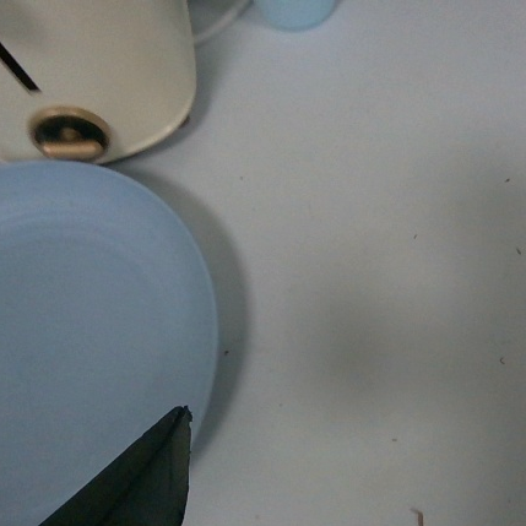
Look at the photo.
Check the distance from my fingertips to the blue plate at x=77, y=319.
Close to 22.0 centimetres.
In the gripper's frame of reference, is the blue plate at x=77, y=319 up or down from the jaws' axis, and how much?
It's 7.2 centimetres down.
